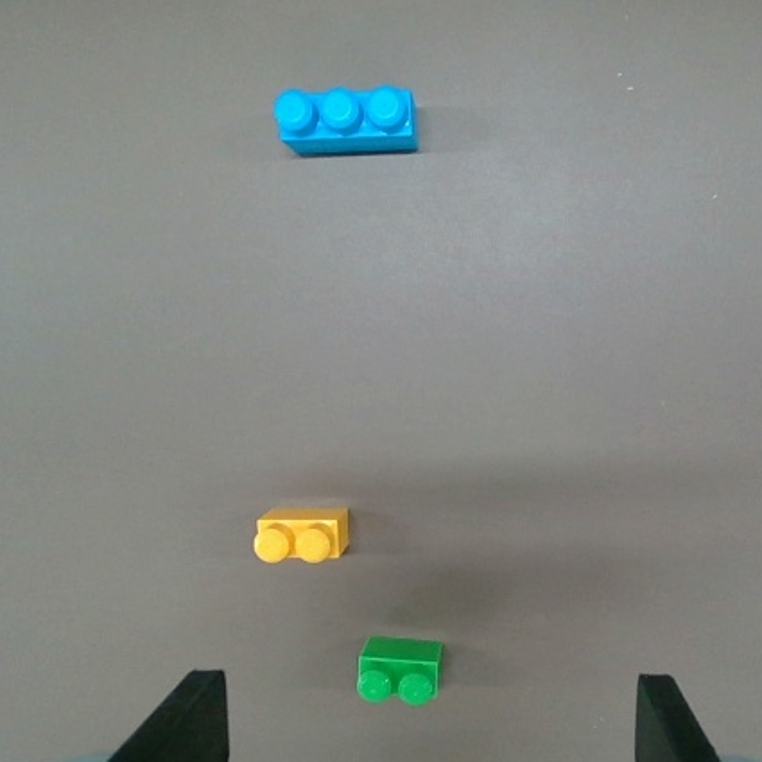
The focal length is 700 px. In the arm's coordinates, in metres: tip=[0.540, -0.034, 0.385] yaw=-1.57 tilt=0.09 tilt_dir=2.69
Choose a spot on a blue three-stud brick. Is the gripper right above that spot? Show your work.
Blue three-stud brick: pixel (348, 119)
Spot straight below the gripper: (485, 421)
Error right in the image ≈ -0.088 m
Error up in the image ≈ 0.218 m
Image right, in the arm's axes = (cos(yaw), sin(yaw)) = (cos(-1.57), sin(-1.57)) = (0.001, -1.000)
Image up, in the arm's axes = (-sin(yaw), cos(yaw)) = (1.000, 0.001)
Move = error right × image right + error up × image up = -0.088 × (0.001, -1.000) + 0.218 × (1.000, 0.001) = (0.218, 0.088) m
Goal = tip + move = (0.540, -0.034) + (0.218, 0.088) = (0.758, 0.054) m
Distance to move = √(0.218² + 0.088²) = 0.235 m
Lined up (within 0.02 m)? 0.235 ≥ 0.02, so no
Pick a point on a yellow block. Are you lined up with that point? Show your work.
Yellow block: pixel (303, 533)
Spot straight below the gripper: (485, 421)
Error right in the image ≈ -0.134 m
Error up in the image ≈ -0.073 m
Image right, in the arm's axes = (cos(yaw), sin(yaw)) = (cos(-1.57), sin(-1.57)) = (0.001, -1.000)
Image up, in the arm's axes = (-sin(yaw), cos(yaw)) = (1.000, 0.001)
Move = error right × image right + error up × image up = -0.134 × (0.001, -1.000) + (-0.073) × (1.000, 0.001) = (-0.073, 0.134) m
Goal = tip + move = (0.540, -0.034) + (-0.073, 0.134) = (0.467, 0.100) m
Distance to move = √((-0.073)² + 0.134²) = 0.153 m
Lined up (within 0.02 m)? 0.153 ≥ 0.02, so no
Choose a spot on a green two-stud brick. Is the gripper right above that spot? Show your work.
Green two-stud brick: pixel (400, 671)
Spot straight below the gripper: (485, 421)
Error right in the image ≈ -0.068 m
Error up in the image ≈ -0.187 m
Image right, in the arm's axes = (cos(yaw), sin(yaw)) = (cos(-1.57), sin(-1.57)) = (0.001, -1.000)
Image up, in the arm's axes = (-sin(yaw), cos(yaw)) = (1.000, 0.001)
Move = error right × image right + error up × image up = -0.068 × (0.001, -1.000) + (-0.187) × (1.000, 0.001) = (-0.187, 0.068) m
Goal = tip + move = (0.540, -0.034) + (-0.187, 0.068) = (0.353, 0.034) m
Distance to move = √((-0.187)² + 0.068²) = 0.199 m
Lined up (within 0.02 m)? 0.199 ≥ 0.02, so no
